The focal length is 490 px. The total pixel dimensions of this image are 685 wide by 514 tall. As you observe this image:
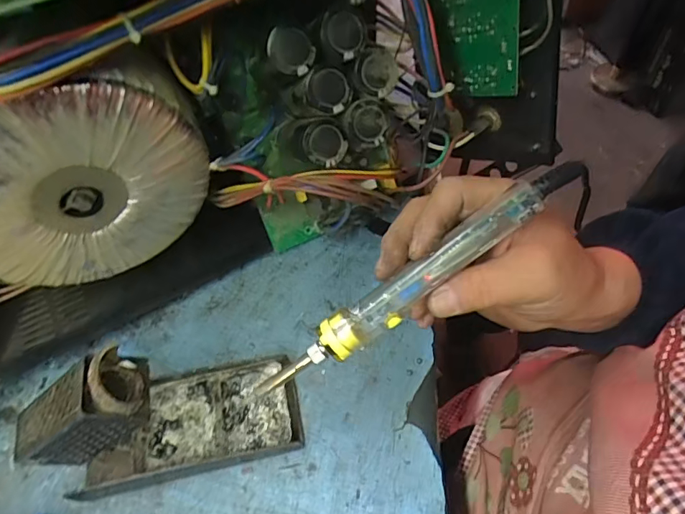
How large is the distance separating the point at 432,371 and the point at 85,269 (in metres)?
0.278

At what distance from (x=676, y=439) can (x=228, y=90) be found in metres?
0.374

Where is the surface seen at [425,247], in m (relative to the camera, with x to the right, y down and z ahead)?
(0.046, -0.005, 0.268)

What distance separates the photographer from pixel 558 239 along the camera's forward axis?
0.918ft

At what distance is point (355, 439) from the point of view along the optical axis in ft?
1.166

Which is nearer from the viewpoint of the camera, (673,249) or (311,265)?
(673,249)

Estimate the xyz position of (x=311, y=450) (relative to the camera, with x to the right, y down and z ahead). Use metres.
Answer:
(-0.022, 0.142, 0.356)

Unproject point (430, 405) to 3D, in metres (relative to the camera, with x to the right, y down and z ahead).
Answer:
(0.067, 0.112, 0.368)

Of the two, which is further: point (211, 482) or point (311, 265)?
point (311, 265)

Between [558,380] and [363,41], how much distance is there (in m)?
0.296

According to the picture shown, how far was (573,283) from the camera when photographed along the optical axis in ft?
0.928

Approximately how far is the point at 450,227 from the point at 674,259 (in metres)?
0.164

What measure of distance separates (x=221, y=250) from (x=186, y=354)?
0.318 ft

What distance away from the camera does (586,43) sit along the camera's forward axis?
2393 millimetres

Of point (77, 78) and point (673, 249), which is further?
point (673, 249)

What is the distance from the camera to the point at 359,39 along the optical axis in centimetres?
35.2

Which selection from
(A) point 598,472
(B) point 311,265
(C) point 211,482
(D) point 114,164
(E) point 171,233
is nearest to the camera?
(A) point 598,472

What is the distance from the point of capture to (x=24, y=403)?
39.7 centimetres

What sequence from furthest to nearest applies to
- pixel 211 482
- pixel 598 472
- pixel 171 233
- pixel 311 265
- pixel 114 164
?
pixel 311 265, pixel 171 233, pixel 211 482, pixel 114 164, pixel 598 472

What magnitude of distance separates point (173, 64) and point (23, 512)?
33.9cm

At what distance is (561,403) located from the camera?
0.353 m

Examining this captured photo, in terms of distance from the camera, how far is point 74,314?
16.06 inches

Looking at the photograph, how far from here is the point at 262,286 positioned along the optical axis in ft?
1.421
